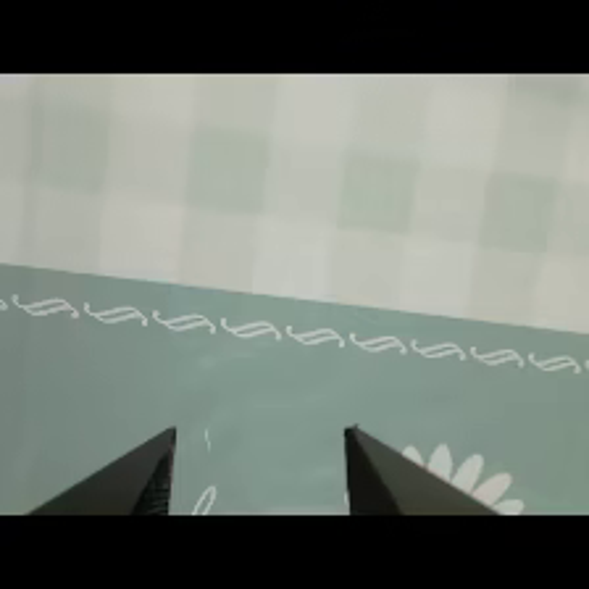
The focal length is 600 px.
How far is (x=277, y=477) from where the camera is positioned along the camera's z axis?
338 mm

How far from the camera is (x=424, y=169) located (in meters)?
0.32

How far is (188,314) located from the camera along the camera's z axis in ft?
1.05

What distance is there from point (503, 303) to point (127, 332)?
0.21 metres

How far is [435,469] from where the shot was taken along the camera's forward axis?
1.147ft

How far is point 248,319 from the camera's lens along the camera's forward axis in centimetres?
32.4

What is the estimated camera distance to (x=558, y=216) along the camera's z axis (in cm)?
33.6

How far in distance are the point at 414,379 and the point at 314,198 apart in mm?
116

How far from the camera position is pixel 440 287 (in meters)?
0.33

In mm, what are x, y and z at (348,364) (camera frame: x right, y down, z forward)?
(51, 20, 334)

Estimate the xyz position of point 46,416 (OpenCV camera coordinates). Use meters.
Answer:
(-0.111, 0.047, 0.318)

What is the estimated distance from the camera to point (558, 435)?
357mm

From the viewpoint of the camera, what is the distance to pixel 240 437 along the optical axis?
13.09 inches

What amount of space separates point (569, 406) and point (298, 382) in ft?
0.53

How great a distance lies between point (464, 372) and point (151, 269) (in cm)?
18.4

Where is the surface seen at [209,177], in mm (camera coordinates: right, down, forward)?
(-24, -77, 310)

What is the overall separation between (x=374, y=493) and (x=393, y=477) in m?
0.01

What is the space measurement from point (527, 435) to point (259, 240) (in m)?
0.20
